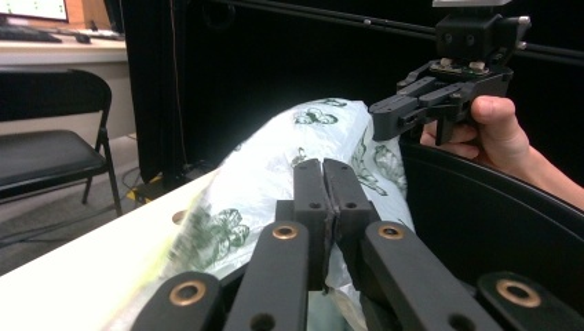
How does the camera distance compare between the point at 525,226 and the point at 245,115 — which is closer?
the point at 525,226

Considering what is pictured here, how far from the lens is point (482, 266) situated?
0.260 meters

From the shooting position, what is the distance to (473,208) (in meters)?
0.260

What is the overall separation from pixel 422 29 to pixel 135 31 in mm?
1096

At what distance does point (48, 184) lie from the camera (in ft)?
3.265

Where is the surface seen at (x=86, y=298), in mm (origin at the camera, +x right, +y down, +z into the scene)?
(-261, 168, 374)

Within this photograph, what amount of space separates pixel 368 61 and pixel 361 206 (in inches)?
45.46

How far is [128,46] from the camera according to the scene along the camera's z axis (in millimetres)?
1204

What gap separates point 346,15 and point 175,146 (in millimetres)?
1045

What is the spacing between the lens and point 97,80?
0.963 meters

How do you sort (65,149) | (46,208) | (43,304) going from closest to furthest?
(43,304) → (65,149) → (46,208)

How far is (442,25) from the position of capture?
0.853 feet

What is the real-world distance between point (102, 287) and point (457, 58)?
491 millimetres

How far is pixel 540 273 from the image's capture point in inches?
8.97

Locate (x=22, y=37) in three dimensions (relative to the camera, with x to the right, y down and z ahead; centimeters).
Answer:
(-112.2, -53.0, 123.6)

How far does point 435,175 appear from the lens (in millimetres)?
274

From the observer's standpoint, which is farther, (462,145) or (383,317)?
(462,145)
